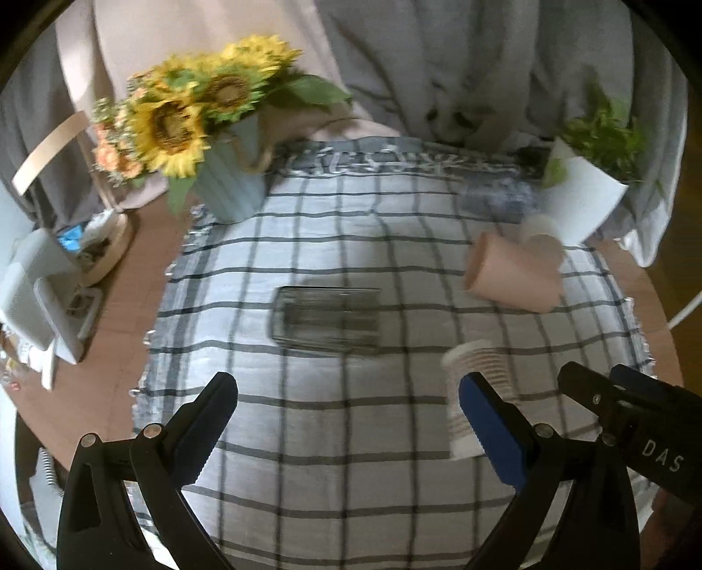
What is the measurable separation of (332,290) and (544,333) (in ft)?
0.84

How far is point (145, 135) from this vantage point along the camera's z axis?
16.7cm

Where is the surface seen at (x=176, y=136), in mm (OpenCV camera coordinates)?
(-166, -157, 186)

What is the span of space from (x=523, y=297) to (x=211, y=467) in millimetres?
362

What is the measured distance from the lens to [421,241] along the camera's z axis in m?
0.34

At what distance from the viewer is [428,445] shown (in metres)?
0.21

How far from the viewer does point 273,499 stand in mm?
184

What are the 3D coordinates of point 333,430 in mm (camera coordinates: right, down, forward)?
(-13, 119, 220)

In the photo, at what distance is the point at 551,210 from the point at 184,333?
1.811ft

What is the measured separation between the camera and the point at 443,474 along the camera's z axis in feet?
0.62

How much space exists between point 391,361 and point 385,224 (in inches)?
7.54

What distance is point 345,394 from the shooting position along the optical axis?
0.24 metres

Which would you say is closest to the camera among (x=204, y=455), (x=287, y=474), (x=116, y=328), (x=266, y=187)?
(x=204, y=455)

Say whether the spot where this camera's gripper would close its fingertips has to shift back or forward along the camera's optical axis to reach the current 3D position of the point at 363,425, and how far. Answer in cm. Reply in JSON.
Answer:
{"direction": "forward", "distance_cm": 9.1}

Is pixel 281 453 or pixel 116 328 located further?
pixel 116 328

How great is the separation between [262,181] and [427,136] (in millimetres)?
299

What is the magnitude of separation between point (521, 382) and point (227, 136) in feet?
1.38

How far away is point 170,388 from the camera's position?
24.1cm

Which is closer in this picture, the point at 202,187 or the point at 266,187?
the point at 202,187

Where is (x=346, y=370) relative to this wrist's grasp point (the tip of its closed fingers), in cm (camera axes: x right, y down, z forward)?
(-0.1, 3.5, 12.0)

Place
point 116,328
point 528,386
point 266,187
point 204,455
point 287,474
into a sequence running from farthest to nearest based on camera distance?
point 266,187
point 116,328
point 528,386
point 287,474
point 204,455

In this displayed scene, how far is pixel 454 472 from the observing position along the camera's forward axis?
0.19 metres

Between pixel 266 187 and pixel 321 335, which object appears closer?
pixel 321 335

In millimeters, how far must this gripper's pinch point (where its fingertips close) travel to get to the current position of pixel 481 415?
69

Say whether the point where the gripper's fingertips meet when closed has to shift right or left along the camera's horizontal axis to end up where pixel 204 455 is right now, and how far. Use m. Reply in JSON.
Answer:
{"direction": "left", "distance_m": 0.049}

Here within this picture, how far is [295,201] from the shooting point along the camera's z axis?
39.4 centimetres

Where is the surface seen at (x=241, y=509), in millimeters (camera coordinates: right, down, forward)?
(-98, 195, 176)
